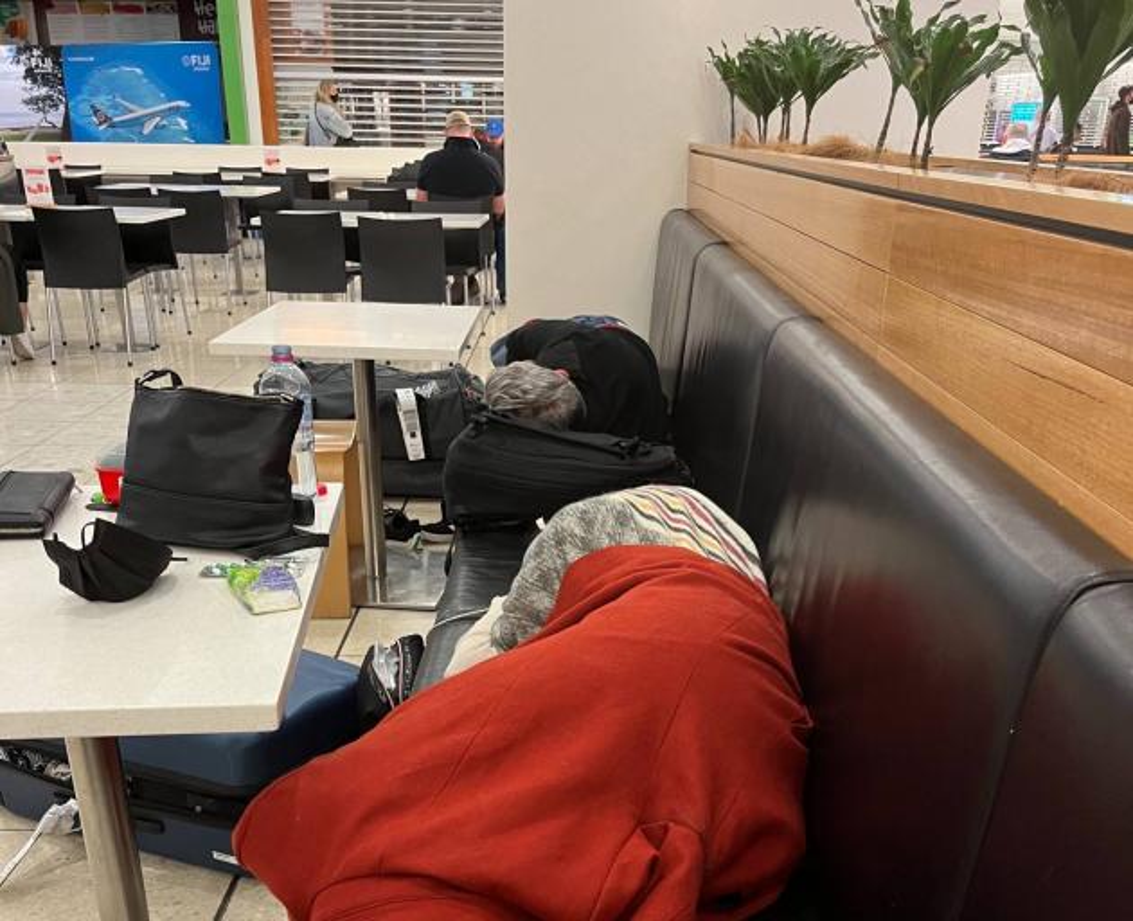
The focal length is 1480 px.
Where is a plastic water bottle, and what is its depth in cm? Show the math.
Position in the image: (297, 389)
Endpoints: (279, 346), (313, 495)
Span in the image = sqrt((313 - 279)**2 + (495 - 346)**2) = 153 px
Physical span ~ 34.9 cm
Distance = focal length * physical span / span in the image = 1480 * 34.9 / 153 = 337.6 cm
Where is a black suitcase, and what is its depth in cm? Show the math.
Position in the image: (544, 470)
Endpoints: (445, 477), (682, 461)
Span in the image = sqrt((682 - 445)**2 + (477 - 461)**2) = 238 px
Physical span ~ 51.4 cm
Distance = focal length * physical span / span in the image = 1480 * 51.4 / 238 = 319.6 cm
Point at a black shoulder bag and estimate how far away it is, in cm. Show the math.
Position in the image: (213, 470)
Endpoints: (130, 414), (326, 545)
Span in the image = sqrt((326 - 130)**2 + (545 - 414)**2) = 236 px
Physical span ~ 40.9 cm
Distance = focal length * physical span / span in the image = 1480 * 40.9 / 236 = 256.5 cm
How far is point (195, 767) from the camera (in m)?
2.76
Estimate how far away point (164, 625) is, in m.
2.33
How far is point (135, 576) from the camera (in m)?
2.39
